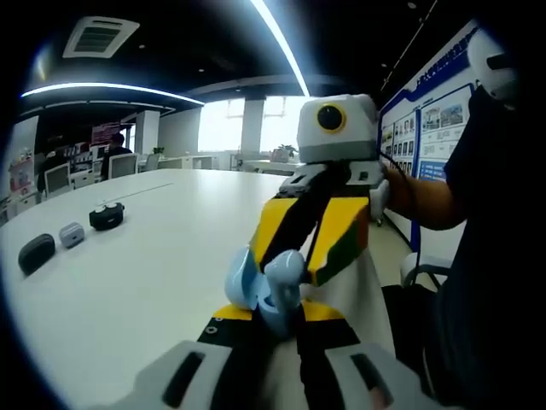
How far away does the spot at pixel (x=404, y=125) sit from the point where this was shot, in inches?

85.2 inches.

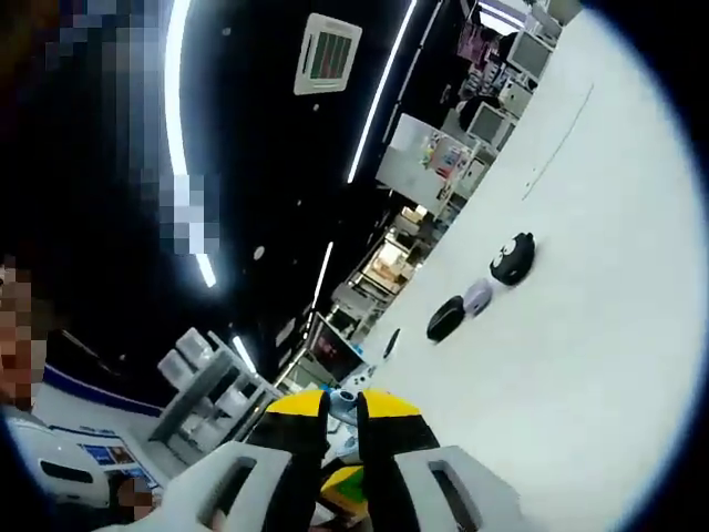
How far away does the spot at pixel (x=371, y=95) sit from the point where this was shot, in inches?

112.3 inches.

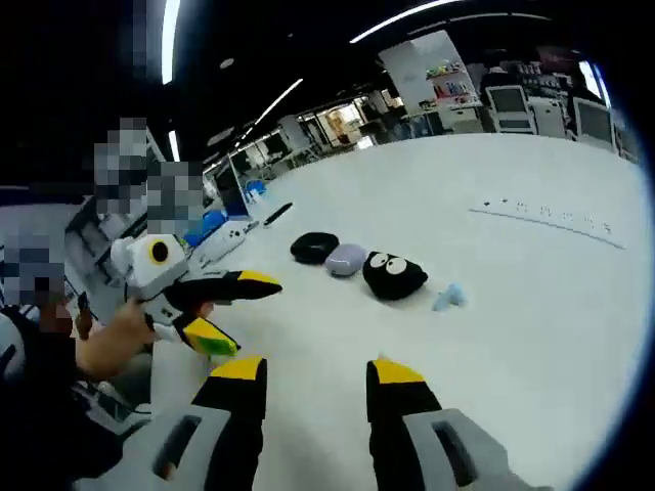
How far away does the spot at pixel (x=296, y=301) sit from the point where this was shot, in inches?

11.2 inches.

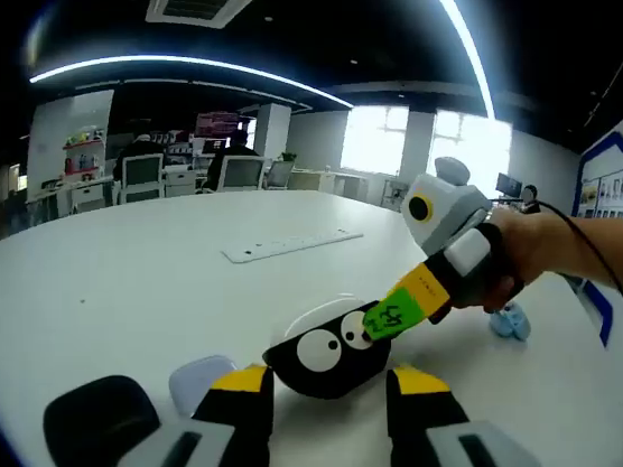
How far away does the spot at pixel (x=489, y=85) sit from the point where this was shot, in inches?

90.9 inches.

